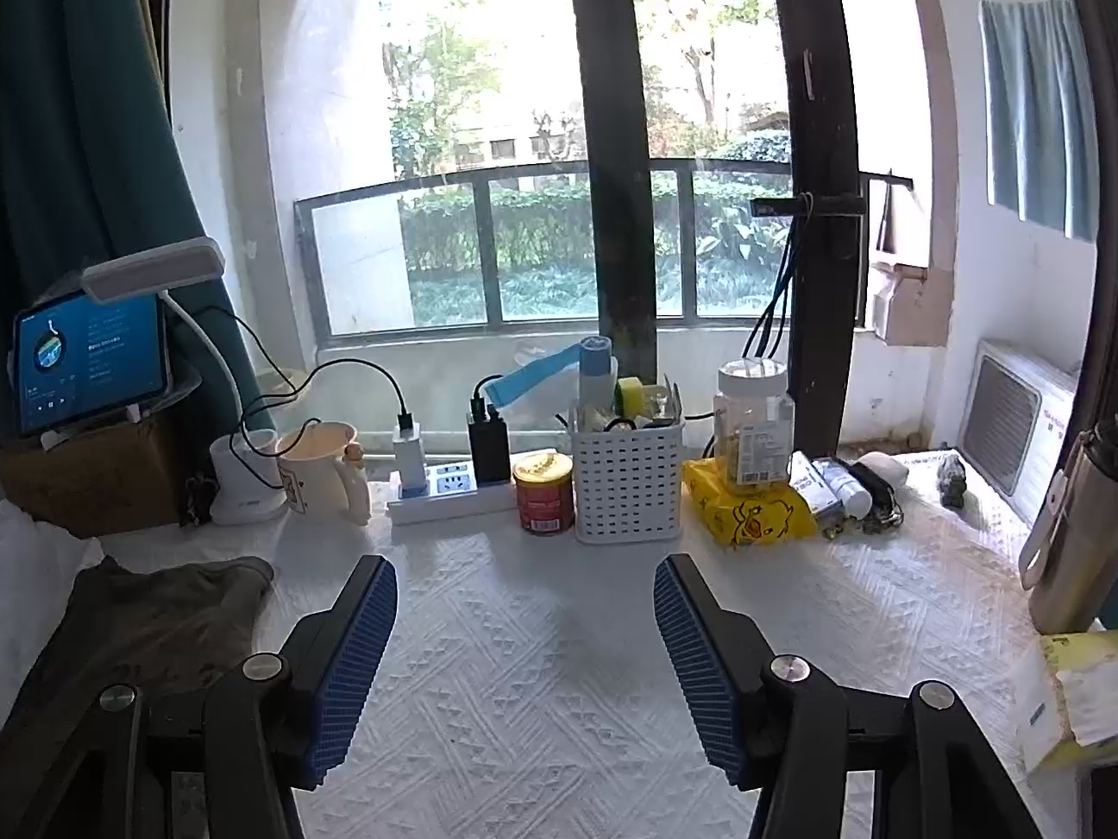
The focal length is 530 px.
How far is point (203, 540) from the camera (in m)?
0.51
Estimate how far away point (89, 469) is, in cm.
46.6
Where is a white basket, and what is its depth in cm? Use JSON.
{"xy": [624, 472], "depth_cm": 44.2}
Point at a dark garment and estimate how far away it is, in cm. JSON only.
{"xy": [160, 633], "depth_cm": 34.0}
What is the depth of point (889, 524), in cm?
41.5
